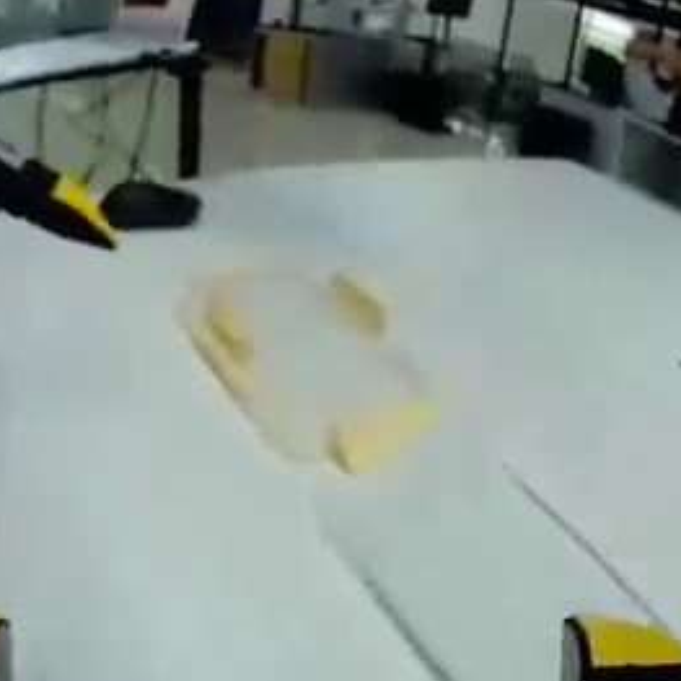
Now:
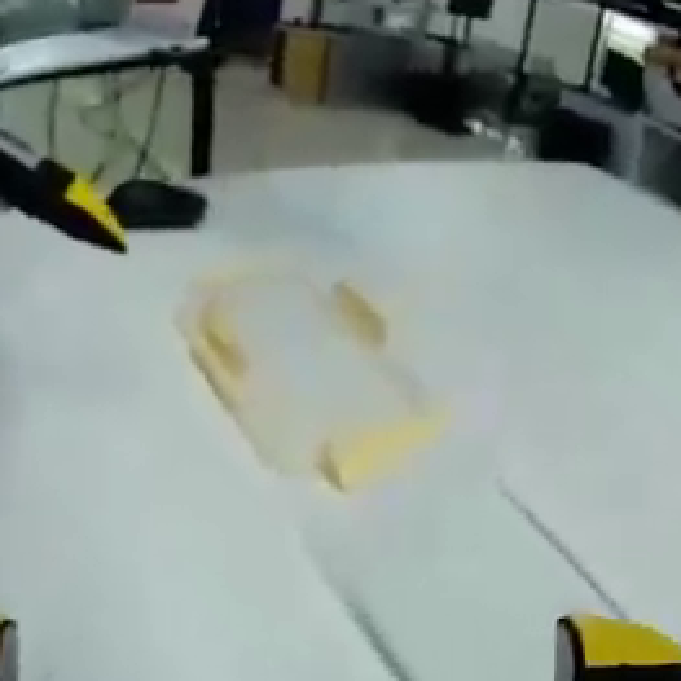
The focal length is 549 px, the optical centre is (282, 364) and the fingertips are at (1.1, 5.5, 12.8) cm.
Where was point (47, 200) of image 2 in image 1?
[35, 200]
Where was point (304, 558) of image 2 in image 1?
[316, 537]
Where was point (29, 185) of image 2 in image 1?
[16, 186]
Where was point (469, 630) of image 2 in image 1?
[482, 603]
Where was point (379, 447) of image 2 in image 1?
[384, 431]
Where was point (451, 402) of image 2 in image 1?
[449, 389]
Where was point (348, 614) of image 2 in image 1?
[364, 590]
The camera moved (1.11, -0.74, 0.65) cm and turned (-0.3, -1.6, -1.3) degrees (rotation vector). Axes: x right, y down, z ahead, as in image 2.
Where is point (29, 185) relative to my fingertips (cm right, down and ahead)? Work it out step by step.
Match in image 1: (16, 186)
Lens distortion: too large to triangulate
Depth ≈ 25.7 cm
Right of the camera ≈ -13.4 cm
Down from the camera ≈ -9.5 cm
From the fingertips = (right, down, depth) - fingertips = (-13.4, -9.5, 25.7) - (1.1, 5.5, 12.8) = (-14.5, -15.0, 12.9) cm
Between the fingers? no
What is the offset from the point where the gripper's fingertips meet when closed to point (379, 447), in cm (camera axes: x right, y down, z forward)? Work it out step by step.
Match in image 1: (384, 431)
Lens distortion: small
Corrected for the turn = (384, 431) rotated by (0.3, 1.6, 1.3) degrees = (398, 431)
Shift in x = 398 - 379 = 19 px
Pixels from centre = 398 - 282 = 116 px
Depth = (focal length * move right - pixels from centre * move ahead) / shift = (549 * 1.11 - 116 * 0.65) / 19 = (609.39 - 75.4) / 19 = 533.99 / 19 = 28.1 cm
Right of the camera = (x - centre x) * depth / focal length = (379 - 282) * 28.1 / 549 = 5.0 cm
Down from the camera = (y - centre y) * depth / focal length = (447 - 364) * 28.1 / 549 = 4.2 cm
From the fingertips = (right, down, depth) - fingertips = (5.0, 4.2, 28.1) - (1.1, 5.5, 12.8) = (3.9, -1.3, 15.3) cm
Between the fingers? no
